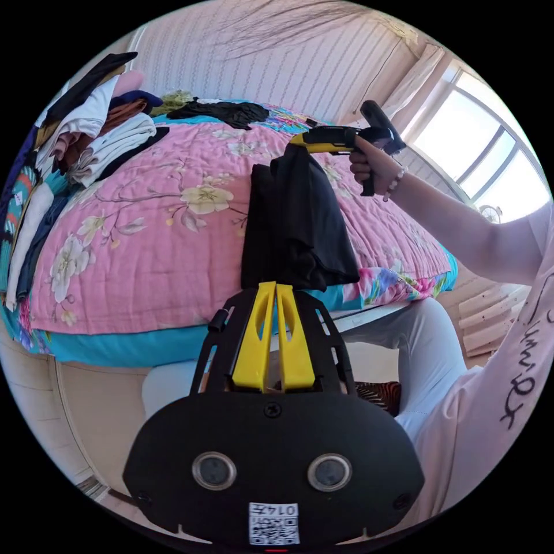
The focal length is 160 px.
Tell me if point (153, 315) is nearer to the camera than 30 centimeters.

yes

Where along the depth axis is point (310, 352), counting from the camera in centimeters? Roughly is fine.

7 centimeters

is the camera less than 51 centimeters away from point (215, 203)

yes

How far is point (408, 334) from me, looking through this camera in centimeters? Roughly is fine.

42 centimeters

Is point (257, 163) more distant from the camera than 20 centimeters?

yes

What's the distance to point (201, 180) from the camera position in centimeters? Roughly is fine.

31 centimeters

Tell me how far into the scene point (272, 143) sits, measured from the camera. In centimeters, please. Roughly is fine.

52 centimeters

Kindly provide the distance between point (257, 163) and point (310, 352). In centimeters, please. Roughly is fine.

54 centimeters

